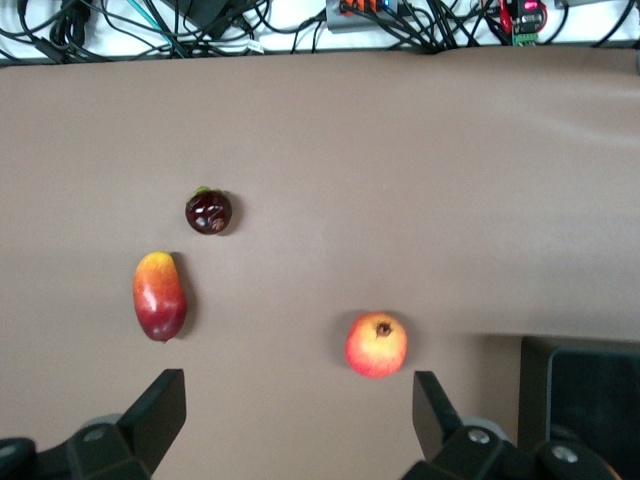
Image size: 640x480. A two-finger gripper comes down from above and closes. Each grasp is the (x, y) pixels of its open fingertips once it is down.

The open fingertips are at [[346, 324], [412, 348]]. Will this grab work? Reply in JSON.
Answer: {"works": true}

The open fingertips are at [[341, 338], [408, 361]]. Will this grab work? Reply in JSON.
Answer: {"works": true}

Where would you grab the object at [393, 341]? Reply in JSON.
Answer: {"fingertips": [[339, 341], [413, 347]]}

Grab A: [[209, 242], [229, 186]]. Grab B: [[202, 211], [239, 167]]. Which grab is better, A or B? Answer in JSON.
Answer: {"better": "A", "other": "finger_hits_object"}

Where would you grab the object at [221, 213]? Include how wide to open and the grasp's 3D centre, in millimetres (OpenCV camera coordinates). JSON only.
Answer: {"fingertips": [[207, 241], [219, 182]], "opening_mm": 82, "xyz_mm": [-150, -44, 530]}

